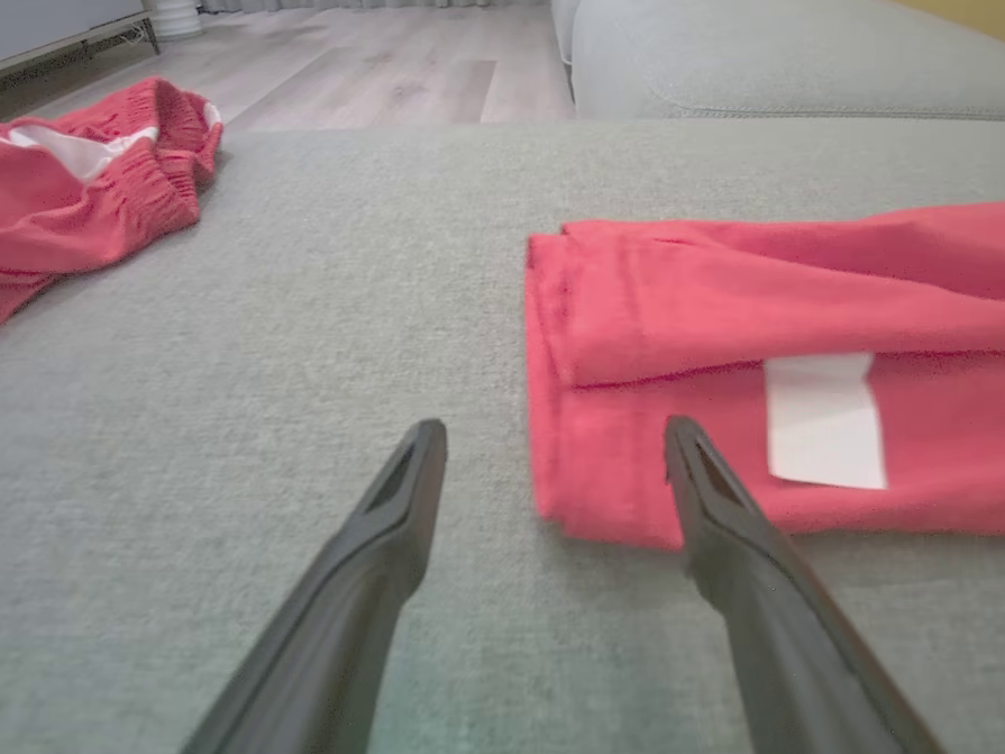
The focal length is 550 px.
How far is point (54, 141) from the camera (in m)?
0.234
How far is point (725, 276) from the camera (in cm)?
16.9
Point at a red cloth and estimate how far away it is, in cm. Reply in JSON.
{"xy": [901, 299], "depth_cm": 16.3}
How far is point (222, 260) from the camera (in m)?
0.217
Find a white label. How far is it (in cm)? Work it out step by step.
Location: (821, 418)
Endpoints: (767, 425), (879, 420)
Size in the image = sqrt((879 - 767)^2 + (425 - 420)^2) = 112 px
Real size ≈ 3.1 cm
Depth = focal length * real size / size in the image = 550 * 3.1 / 112 = 15.2 cm
